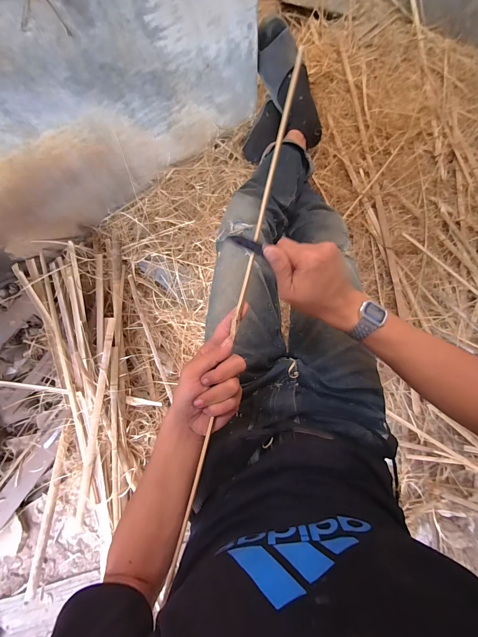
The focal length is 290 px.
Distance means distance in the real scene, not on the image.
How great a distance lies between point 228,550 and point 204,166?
0.993m

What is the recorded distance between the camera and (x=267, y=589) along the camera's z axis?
25.1cm

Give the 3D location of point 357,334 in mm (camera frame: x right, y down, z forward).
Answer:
(152, 21, 372)

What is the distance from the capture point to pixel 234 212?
0.597 m

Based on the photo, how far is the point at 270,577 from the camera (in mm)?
264

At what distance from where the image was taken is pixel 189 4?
609 mm

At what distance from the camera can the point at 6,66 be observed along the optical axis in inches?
21.43

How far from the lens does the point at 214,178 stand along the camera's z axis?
944mm

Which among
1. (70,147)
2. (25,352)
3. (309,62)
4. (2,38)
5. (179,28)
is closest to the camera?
(2,38)

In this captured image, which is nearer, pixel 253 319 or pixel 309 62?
pixel 253 319

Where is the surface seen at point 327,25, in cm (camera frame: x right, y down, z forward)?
(32.3, -106.7, 105.9)

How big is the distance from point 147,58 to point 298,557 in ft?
3.060

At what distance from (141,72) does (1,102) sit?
0.300m

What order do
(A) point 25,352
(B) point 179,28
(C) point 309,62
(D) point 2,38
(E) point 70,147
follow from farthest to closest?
1. (C) point 309,62
2. (A) point 25,352
3. (E) point 70,147
4. (B) point 179,28
5. (D) point 2,38

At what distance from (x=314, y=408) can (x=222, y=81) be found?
34.41 inches

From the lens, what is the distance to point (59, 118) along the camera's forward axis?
64.5 centimetres

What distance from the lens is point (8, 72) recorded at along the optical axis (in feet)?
1.804

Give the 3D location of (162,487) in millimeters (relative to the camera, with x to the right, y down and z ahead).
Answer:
(-99, 219, 376)

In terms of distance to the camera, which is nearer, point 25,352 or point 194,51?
point 194,51

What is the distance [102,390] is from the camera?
0.815 meters

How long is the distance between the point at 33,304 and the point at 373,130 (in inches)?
47.04

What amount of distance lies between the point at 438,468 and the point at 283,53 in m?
1.217

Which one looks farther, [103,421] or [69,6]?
[103,421]
